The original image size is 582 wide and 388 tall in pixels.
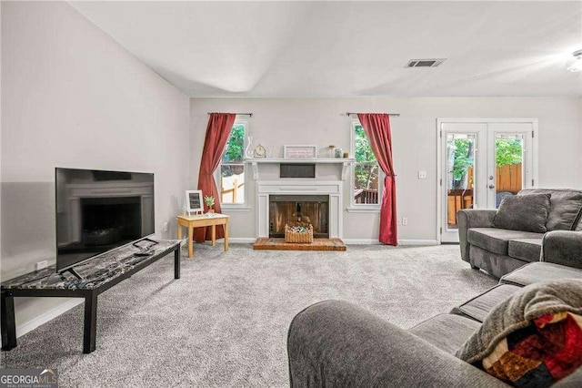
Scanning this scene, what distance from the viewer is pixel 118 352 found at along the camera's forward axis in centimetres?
168

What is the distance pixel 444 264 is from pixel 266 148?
10.3ft

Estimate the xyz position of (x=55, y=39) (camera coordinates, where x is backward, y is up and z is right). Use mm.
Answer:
(-2158, 1173, -1789)

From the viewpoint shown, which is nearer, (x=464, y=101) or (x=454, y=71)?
(x=454, y=71)

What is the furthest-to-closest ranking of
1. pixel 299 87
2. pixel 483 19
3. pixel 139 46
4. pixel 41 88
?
pixel 299 87 > pixel 139 46 > pixel 483 19 > pixel 41 88

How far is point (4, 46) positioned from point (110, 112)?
1036mm

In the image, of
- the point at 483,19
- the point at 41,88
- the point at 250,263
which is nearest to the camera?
the point at 41,88

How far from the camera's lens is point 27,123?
1948 mm

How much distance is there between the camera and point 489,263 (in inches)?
118

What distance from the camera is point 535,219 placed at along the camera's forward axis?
9.95 ft

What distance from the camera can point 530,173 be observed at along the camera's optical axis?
185 inches

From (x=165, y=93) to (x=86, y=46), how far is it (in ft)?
4.86

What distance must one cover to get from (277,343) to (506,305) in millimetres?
1471

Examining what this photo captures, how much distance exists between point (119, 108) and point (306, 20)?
6.80ft

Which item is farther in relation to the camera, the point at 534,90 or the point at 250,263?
the point at 534,90

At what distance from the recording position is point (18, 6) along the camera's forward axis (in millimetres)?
1869

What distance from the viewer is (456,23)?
2.52 metres

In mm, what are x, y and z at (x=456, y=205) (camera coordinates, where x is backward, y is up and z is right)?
(-4785, -192, 2785)

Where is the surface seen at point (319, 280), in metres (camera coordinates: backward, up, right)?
(-2.98, -0.91, 0.30)

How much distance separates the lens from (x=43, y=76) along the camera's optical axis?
2.06 meters

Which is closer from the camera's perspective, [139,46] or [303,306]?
[303,306]

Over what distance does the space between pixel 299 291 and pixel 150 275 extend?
165 cm

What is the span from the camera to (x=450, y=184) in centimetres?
479
